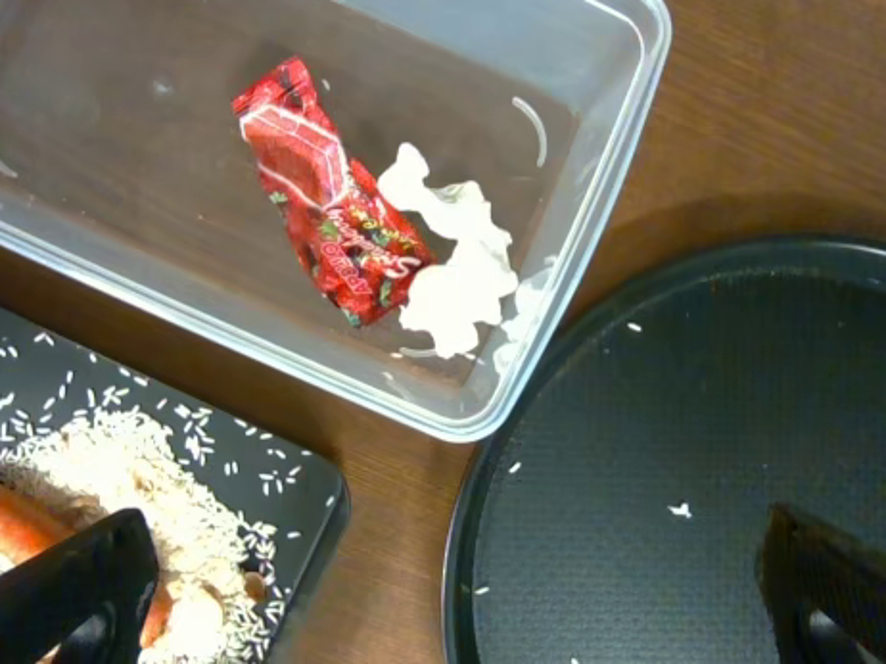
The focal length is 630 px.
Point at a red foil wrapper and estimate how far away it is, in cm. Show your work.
Position in the image: (359, 248)
Edges: (252, 89), (397, 305)
Span in pixels = sqrt((397 - 252)^2 + (305 - 89)^2) = 260 px
True span: about 12.8 cm
Depth = focal length * true span / span in pixels = 630 * 12.8 / 260 = 31.0 cm
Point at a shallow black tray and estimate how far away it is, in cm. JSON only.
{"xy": [808, 373], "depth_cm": 32.5}
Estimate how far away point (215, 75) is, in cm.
32.1
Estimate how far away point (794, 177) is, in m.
0.33
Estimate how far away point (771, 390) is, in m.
0.32
